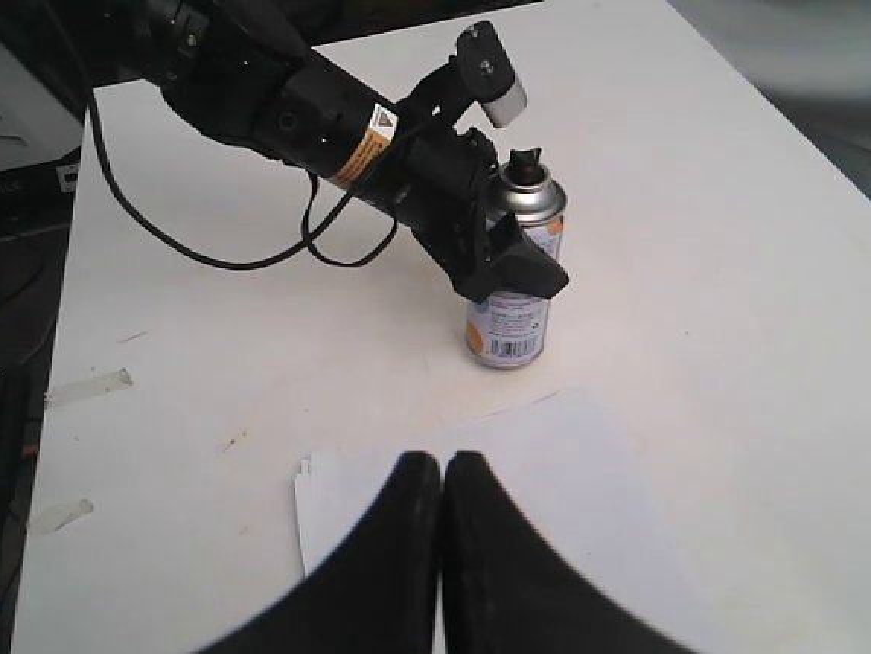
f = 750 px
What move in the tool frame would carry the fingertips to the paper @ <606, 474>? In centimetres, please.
Right: 11.6 centimetres / down: 18.1 centimetres / forward: 32.2 centimetres
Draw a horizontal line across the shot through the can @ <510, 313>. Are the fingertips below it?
Yes
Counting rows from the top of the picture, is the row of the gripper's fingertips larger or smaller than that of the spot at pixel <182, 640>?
Smaller
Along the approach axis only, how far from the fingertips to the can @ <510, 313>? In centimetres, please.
Roughly 36.7 centimetres
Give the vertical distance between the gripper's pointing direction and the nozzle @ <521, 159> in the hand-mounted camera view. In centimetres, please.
Up: 1.4 centimetres
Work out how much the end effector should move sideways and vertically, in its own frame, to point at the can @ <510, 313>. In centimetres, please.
Right: 5.5 centimetres / down: 8.6 centimetres
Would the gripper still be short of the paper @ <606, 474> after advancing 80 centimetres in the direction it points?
No
